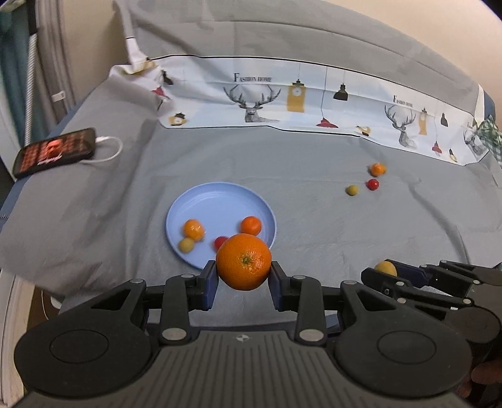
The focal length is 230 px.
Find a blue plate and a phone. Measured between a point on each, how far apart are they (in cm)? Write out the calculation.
Blue plate: at (216, 204), depth ~ 45.0 cm
Phone: at (54, 151), depth ~ 26.8 cm
Difference in the image plane ~ 25.9 cm
Depth difference = 45.0 - 26.8 = 18.2 cm
Total distance = sqrt(difference in the image plane**2 + depth difference**2) = sqrt(25.9**2 + 18.2**2) = 31.7 cm
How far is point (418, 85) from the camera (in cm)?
65.2
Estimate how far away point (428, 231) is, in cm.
47.1
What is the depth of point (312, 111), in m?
0.729
